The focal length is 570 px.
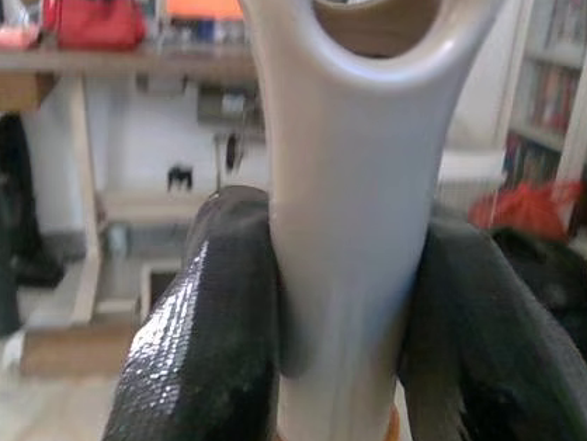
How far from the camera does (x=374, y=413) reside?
0.298 ft

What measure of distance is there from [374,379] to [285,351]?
1.4 cm

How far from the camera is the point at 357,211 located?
0.07 metres

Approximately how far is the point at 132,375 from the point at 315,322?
0.084 ft

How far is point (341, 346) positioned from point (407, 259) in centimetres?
1.6

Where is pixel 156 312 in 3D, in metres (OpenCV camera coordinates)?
(-0.017, 0.011, 0.073)

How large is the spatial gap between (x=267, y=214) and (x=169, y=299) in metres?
0.02

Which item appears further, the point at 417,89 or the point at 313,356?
the point at 313,356

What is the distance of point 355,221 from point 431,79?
1.8cm

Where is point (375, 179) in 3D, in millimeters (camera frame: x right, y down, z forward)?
(9, -5, 64)

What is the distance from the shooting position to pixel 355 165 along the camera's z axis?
0.06 metres

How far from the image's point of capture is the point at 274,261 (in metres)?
0.08

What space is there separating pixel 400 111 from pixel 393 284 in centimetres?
2.5

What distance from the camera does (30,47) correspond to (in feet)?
3.70

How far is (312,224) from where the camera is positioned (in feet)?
0.23

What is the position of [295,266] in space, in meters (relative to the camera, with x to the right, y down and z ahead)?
(0.000, 0.006, 0.075)

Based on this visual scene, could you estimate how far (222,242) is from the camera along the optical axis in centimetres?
7.8

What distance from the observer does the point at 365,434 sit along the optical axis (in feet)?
0.31

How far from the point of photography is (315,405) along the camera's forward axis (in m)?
0.09
